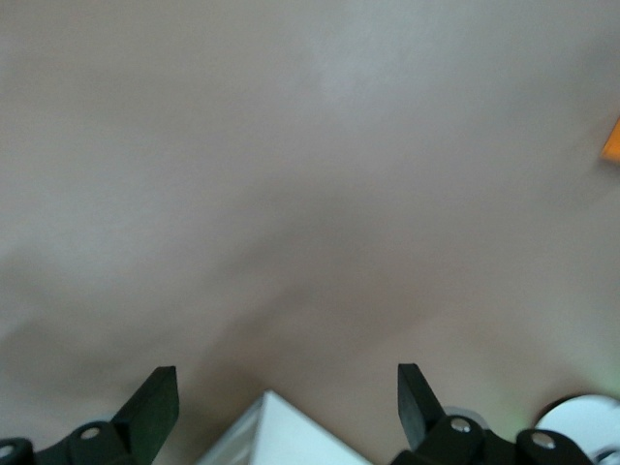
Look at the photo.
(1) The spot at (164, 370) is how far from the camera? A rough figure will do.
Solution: 14 centimeters.
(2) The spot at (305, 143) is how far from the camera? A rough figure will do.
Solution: 49 centimeters.
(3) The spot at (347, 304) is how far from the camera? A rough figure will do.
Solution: 56 centimeters.
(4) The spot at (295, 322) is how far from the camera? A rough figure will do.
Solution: 57 centimeters.
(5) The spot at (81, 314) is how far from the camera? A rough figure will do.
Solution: 56 centimeters.
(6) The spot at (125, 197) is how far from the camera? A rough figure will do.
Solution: 51 centimeters.
